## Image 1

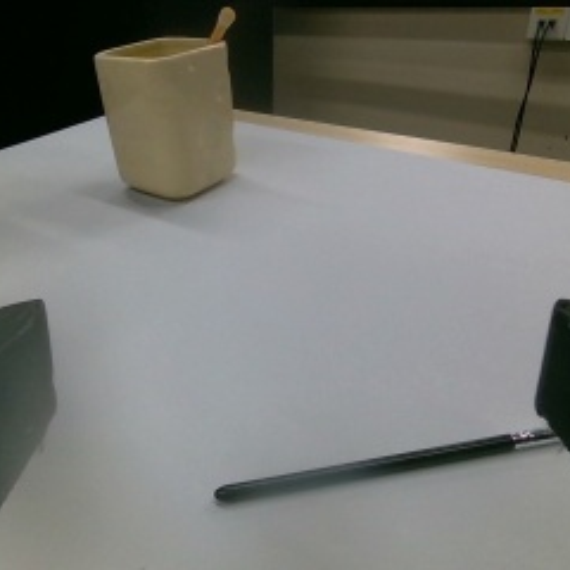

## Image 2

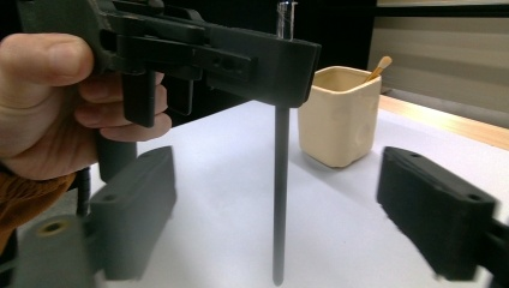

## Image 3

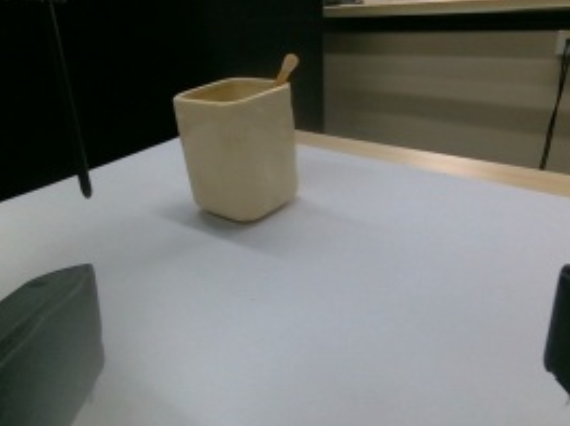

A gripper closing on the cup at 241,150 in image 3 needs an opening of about 9.8 cm.
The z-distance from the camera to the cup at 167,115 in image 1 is 37.6 cm.
